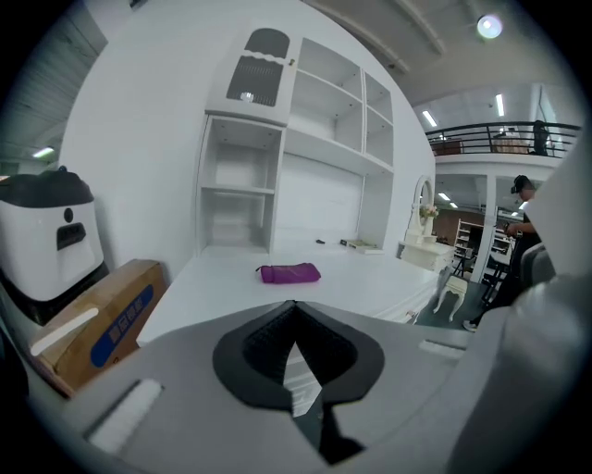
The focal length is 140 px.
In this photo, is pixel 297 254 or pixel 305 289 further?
pixel 297 254

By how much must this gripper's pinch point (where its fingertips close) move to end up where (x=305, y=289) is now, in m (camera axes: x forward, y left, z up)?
(0.229, -0.020, -0.086)

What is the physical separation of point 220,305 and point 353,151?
0.749 metres

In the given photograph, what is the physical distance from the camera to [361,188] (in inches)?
36.41

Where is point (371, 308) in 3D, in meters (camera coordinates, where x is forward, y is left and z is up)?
(0.278, -0.178, -0.173)

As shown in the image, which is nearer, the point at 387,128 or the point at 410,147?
the point at 387,128

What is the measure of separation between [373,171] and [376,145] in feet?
0.683

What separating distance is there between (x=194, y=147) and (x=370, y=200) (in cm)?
105.5

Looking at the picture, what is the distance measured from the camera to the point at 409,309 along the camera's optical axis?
36.7 centimetres

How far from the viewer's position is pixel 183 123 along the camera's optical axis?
44.8cm

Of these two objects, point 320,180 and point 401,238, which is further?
point 401,238

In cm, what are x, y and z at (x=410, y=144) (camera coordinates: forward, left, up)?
(107.9, -123.2, 95.7)

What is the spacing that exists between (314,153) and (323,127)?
0.246m

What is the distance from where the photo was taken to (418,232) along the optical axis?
1322mm

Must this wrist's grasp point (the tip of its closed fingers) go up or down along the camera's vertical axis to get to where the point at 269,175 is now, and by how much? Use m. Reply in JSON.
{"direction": "up", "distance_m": 0.298}

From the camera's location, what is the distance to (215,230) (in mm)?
632

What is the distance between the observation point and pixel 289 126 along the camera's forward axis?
44.0 cm

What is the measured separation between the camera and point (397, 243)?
126.0cm

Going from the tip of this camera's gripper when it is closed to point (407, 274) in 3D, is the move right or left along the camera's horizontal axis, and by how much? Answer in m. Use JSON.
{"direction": "right", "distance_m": 0.466}

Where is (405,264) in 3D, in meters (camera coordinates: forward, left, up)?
(0.604, -0.574, -0.156)

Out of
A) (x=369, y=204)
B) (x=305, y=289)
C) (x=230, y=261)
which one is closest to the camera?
(x=305, y=289)

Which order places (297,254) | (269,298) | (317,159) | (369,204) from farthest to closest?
1. (369,204)
2. (317,159)
3. (297,254)
4. (269,298)

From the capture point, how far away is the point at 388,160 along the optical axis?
705mm

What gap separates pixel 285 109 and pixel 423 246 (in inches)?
62.17

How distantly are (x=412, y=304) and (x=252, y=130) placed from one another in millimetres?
844

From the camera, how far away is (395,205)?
1114mm

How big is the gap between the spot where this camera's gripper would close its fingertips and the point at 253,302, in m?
0.199
